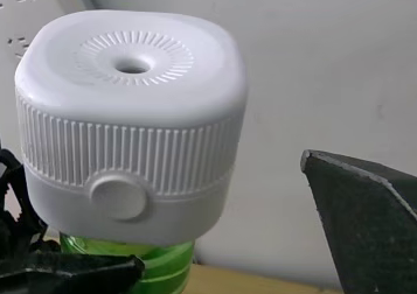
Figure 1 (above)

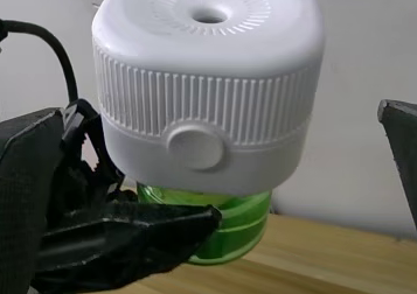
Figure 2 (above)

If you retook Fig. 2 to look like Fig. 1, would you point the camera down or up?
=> Up
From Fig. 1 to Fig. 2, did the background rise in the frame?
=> Yes
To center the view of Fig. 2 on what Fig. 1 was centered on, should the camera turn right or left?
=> Right
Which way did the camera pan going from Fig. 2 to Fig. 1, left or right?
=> Right
